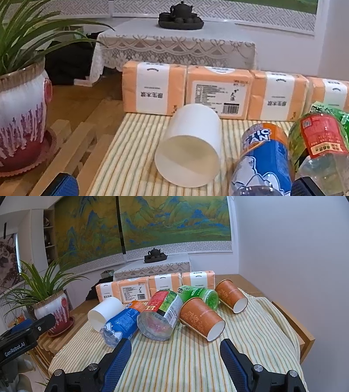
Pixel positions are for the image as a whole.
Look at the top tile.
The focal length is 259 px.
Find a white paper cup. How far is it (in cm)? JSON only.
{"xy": [189, 151], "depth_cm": 28.4}
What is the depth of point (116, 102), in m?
1.20
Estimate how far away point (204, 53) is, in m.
1.12
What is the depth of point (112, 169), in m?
0.32
